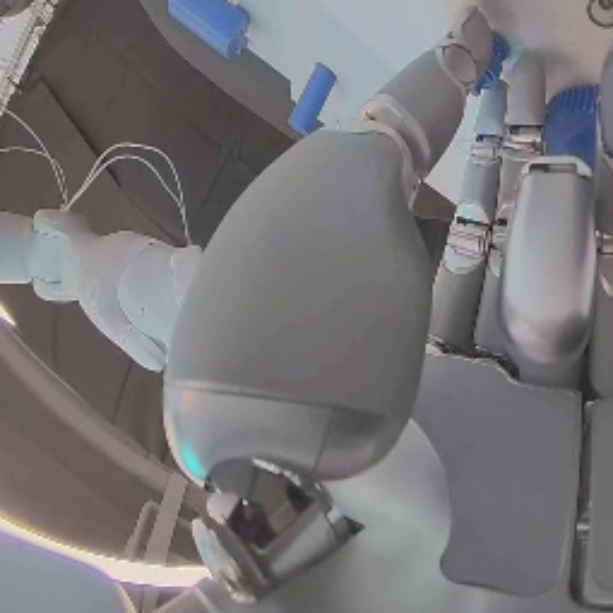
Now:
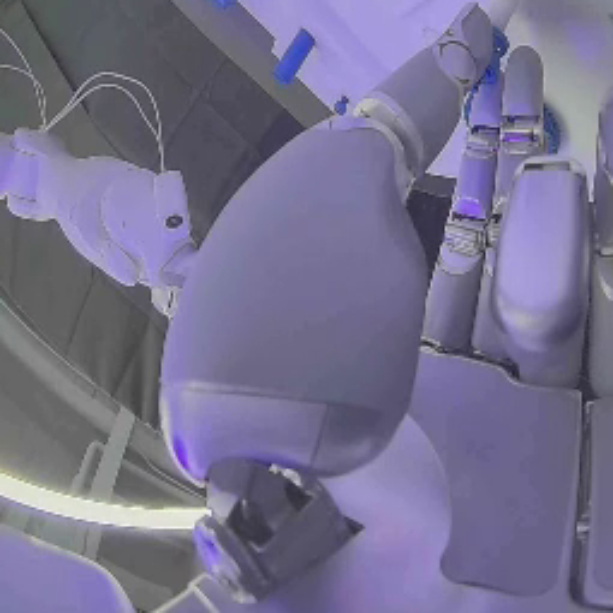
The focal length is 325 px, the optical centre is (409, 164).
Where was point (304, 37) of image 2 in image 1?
[322, 73]
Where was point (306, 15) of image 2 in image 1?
[323, 48]
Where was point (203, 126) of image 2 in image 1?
[236, 184]
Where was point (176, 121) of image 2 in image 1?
[209, 182]
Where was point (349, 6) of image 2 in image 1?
[375, 22]
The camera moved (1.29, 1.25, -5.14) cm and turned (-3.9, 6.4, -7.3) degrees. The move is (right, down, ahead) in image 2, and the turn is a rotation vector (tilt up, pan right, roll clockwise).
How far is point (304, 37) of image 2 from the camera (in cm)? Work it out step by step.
Same point in image 1: (322, 73)
Lens distortion: too large to triangulate
Estimated depth ≈ 24.7 cm
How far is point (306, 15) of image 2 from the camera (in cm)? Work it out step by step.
Same point in image 1: (323, 48)
Lens distortion: too large to triangulate
Estimated depth ≈ 23.4 cm
